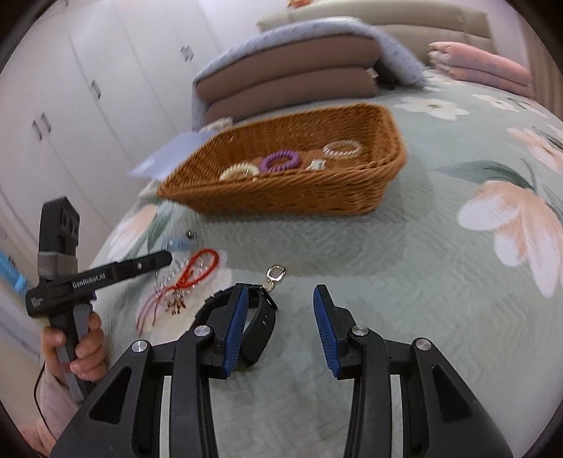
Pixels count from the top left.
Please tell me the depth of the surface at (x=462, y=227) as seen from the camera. 14.2 cm
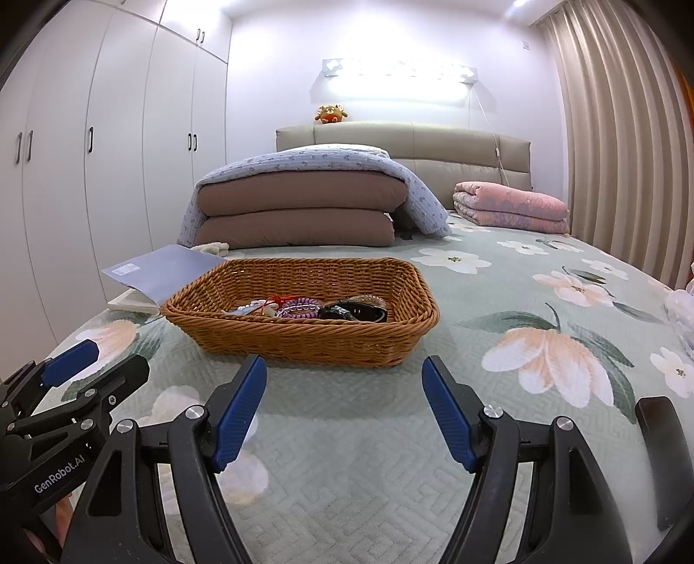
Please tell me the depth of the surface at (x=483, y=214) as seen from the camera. 116.1 cm
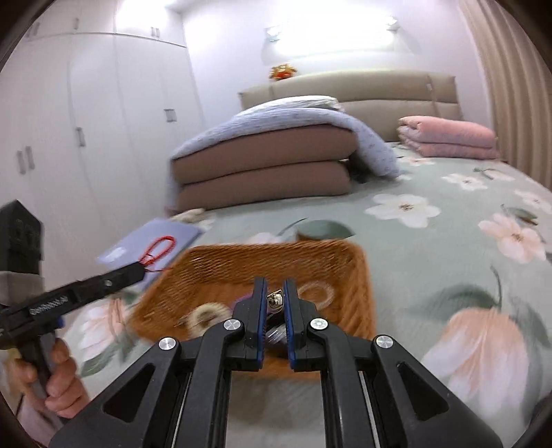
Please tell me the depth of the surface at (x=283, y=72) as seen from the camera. 140.5 cm
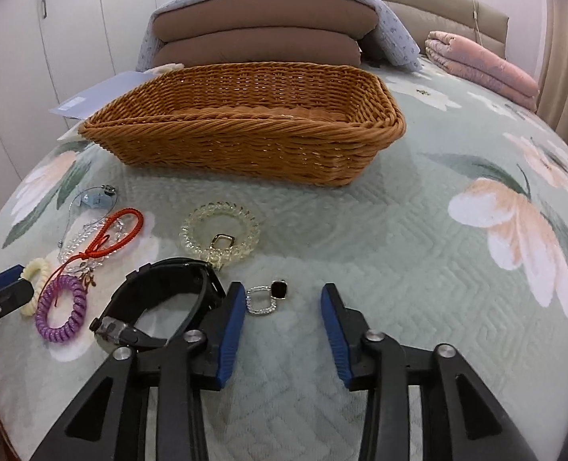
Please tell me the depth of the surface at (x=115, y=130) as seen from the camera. 14.4 cm
